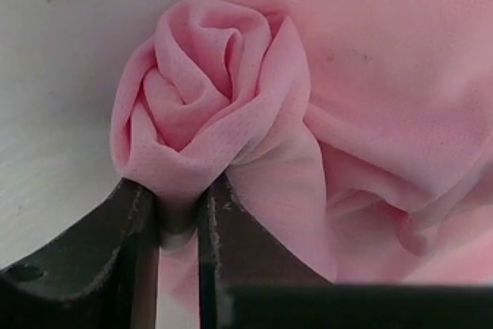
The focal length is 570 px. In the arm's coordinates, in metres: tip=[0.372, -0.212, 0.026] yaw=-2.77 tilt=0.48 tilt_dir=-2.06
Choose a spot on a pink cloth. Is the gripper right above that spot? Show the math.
Pink cloth: pixel (403, 94)
Going straight down, the gripper lands at: (166, 137)
Offset right in the image ≈ 0.071 m
Offset up in the image ≈ 0.006 m
Image right, in the arm's axes = (cos(yaw), sin(yaw)) = (cos(-2.77), sin(-2.77)) = (-0.932, -0.363)
Image up, in the arm's axes = (-sin(yaw), cos(yaw)) = (0.363, -0.932)
Move = offset right · image right + offset up · image up = 0.071 · (-0.932, -0.363) + 0.006 · (0.363, -0.932) = (-0.064, -0.031) m
Target = tip + move = (0.372, -0.212) + (-0.064, -0.031) = (0.308, -0.243) m
Length of the move = √((-0.064)² + (-0.031)²) = 0.071 m
Lined up (within 0.02 m)? 0.071 ≥ 0.02, so no
